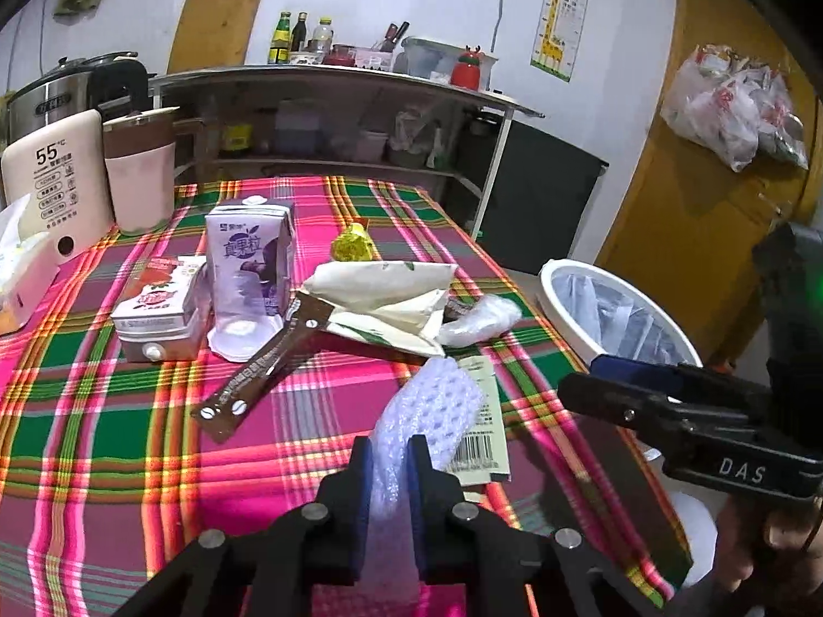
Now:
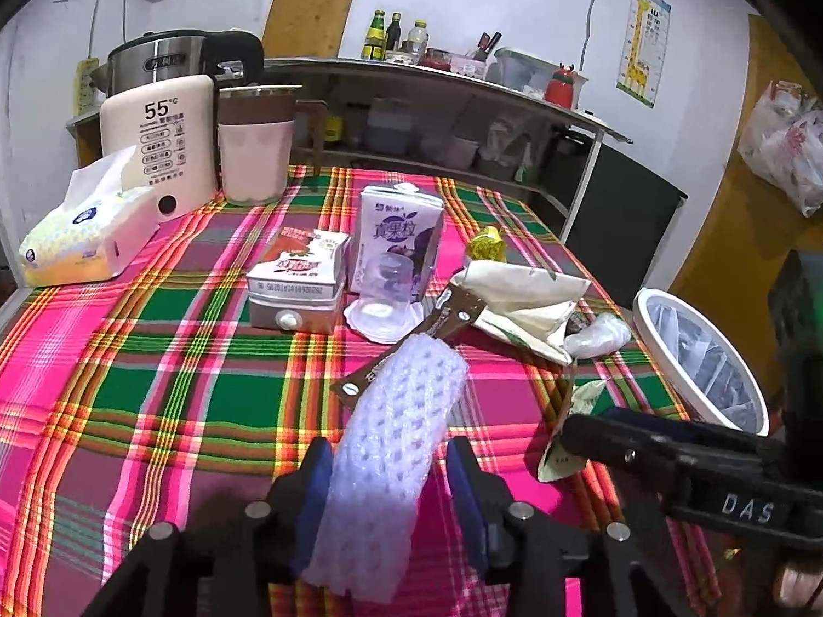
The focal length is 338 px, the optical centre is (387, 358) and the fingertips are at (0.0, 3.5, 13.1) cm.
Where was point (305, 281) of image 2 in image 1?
[158, 314]
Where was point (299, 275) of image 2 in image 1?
[154, 308]
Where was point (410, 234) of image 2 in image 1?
[257, 248]
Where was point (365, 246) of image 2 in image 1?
[219, 267]
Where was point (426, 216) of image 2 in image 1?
[268, 228]
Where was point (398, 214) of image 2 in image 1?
[241, 231]
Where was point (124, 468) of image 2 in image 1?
[37, 508]
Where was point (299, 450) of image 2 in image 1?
[164, 476]
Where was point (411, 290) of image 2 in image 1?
[269, 303]
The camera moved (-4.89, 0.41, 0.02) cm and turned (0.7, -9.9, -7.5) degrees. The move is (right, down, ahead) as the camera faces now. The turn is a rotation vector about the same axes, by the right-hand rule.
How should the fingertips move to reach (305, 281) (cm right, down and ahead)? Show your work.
In image 1: (158, 314)
Lens distortion: too large to triangulate
Depth by eye ≈ 16.9 cm
Right of the camera ≈ -4.3 cm
Down from the camera ≈ -4.0 cm
Offset = (right, down, depth) − fingertips = (-4.3, -4.0, 16.9) − (0.0, 3.5, 13.1) = (-4.3, -7.5, 3.8) cm
Between the fingers? no
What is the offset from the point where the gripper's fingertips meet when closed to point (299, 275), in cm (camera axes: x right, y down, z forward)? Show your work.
In image 1: (154, 308)
Lens distortion: too large to triangulate
Depth by eye ≈ 17.2 cm
Right of the camera ≈ -4.7 cm
Down from the camera ≈ -4.4 cm
Offset = (right, down, depth) − fingertips = (-4.7, -4.4, 17.2) − (0.0, 3.5, 13.1) = (-4.7, -7.9, 4.1) cm
Between the fingers? no
